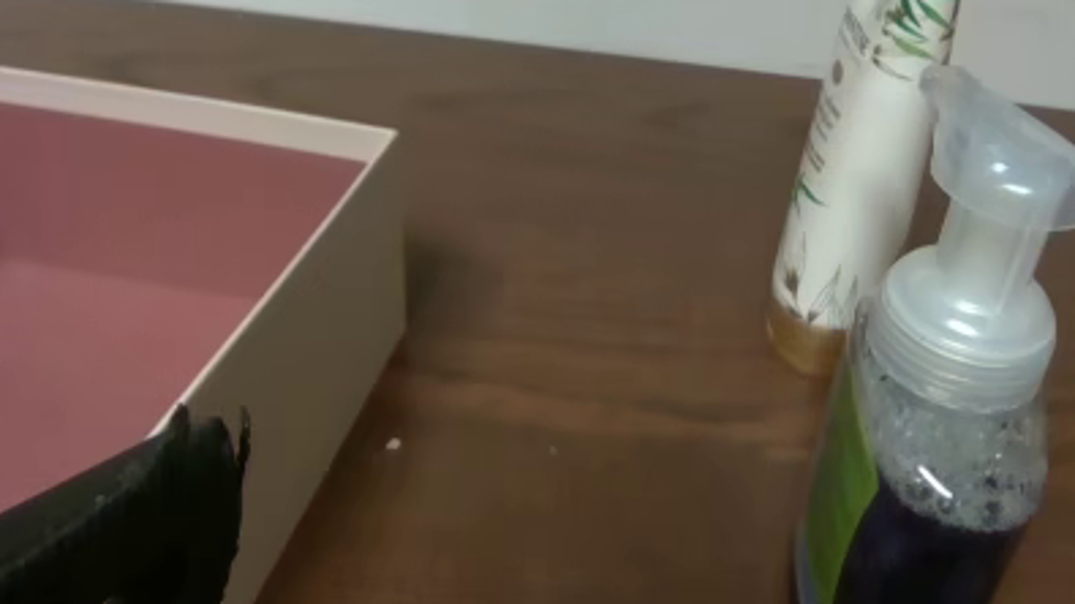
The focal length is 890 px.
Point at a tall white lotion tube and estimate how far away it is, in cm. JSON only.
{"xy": [855, 189], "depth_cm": 31.4}
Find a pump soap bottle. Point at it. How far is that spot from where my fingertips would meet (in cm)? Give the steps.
Where the fingertips would meet: pixel (667, 497), depth: about 9.5 cm
Pump soap bottle: pixel (929, 474), depth: about 19.1 cm
Ahead = object depth - fingertip depth = 19.1 - 9.5 = 9.6 cm
Right of the fingertips: about 5.7 cm
Down from the fingertips: about 3.1 cm
Distance = sqrt(ahead^2 + right^2 + down^2) = sqrt(9.6^2 + 5.7^2 + 3.1^2) = 11.6 cm
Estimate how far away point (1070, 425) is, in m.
0.348
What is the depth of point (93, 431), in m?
0.294
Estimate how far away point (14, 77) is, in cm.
32.0
